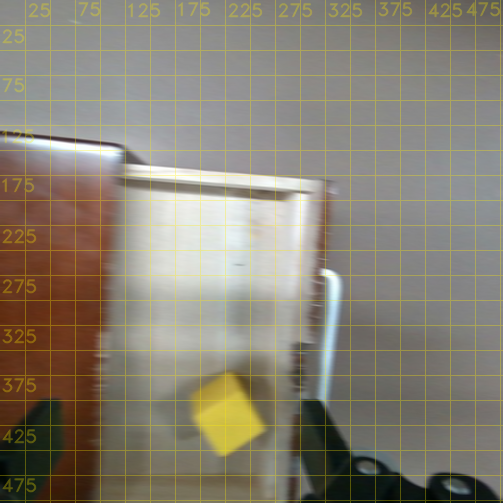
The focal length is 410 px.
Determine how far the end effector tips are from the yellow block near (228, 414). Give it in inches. 9.0
